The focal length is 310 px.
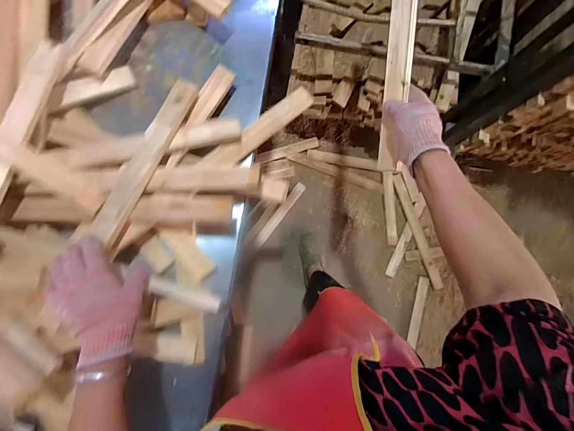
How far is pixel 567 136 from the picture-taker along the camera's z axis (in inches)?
42.02

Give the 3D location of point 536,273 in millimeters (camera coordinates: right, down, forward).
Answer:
(277, 65, 357)

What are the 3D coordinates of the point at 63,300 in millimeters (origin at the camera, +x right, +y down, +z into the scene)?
(-309, 117, 426)

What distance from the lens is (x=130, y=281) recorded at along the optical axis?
0.46 m

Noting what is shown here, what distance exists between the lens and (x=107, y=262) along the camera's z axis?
0.45 m

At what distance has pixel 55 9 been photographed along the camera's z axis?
0.64 m

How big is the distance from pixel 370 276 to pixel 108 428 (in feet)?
3.85

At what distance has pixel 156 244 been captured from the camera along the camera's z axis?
1.976 feet

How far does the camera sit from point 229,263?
0.61m

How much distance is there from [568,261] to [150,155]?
189.0 cm

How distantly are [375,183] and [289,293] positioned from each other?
0.62m

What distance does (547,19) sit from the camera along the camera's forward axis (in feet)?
2.92

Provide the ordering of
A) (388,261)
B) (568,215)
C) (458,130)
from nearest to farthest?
(458,130), (388,261), (568,215)

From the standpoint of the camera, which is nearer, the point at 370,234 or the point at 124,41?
the point at 124,41

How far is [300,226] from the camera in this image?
140.7 centimetres

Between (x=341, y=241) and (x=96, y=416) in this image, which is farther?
(x=341, y=241)

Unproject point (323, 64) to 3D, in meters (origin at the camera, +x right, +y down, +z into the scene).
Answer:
(0.129, -0.540, 1.132)

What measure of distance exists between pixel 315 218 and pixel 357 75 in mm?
601

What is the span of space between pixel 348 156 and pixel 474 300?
1.13 m

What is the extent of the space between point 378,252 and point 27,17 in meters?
1.33

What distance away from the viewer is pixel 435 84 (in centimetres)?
108.2

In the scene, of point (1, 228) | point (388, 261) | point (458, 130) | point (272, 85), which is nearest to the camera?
point (1, 228)

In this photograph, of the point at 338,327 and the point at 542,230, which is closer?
the point at 338,327
